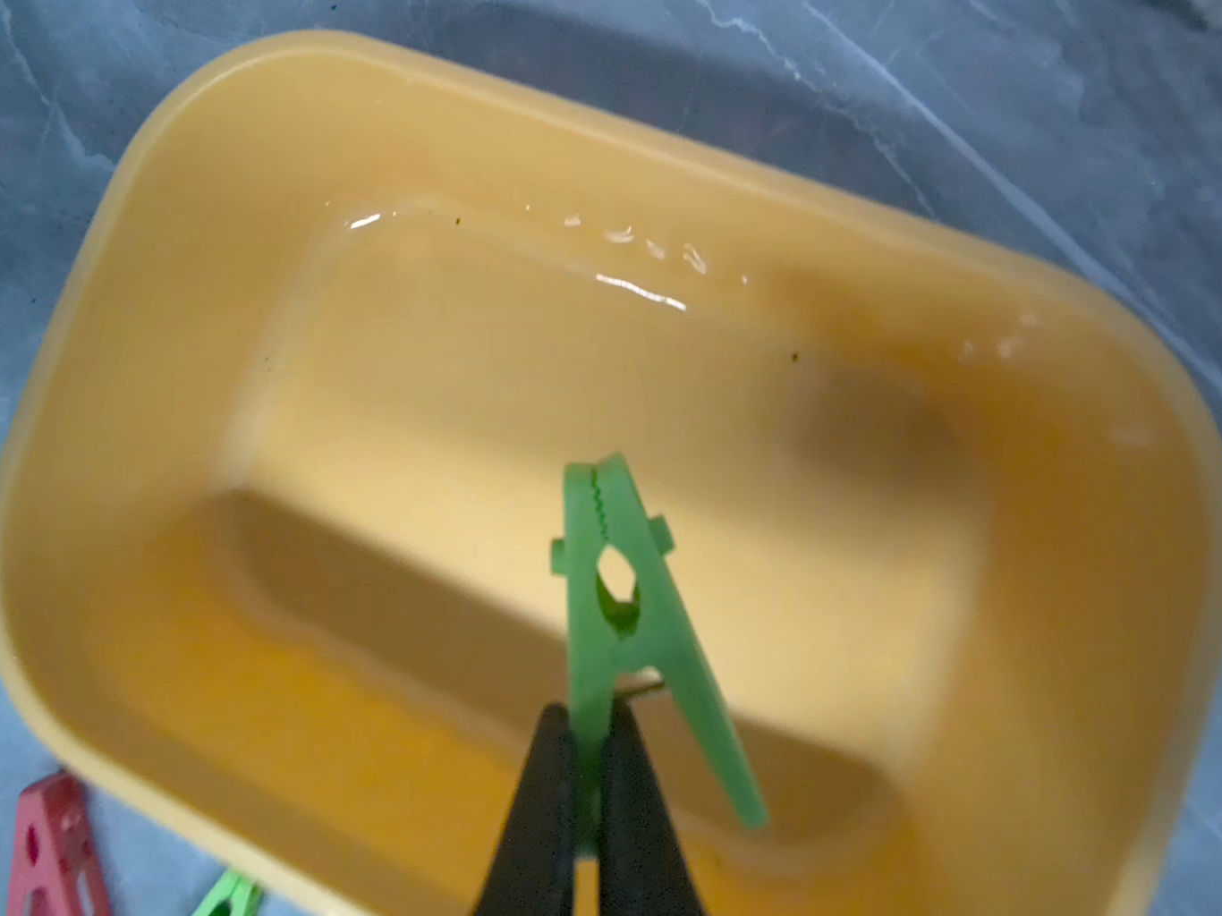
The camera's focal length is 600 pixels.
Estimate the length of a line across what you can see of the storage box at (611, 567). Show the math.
Real size ~ 23.1 cm
Edge pixels: (30, 377), (1195, 759)
Size in pixels = sqrt((1195 - 30)**2 + (759 - 377)**2) = 1226 px
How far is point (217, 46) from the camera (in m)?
0.216
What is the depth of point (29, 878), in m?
0.189
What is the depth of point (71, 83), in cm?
22.3
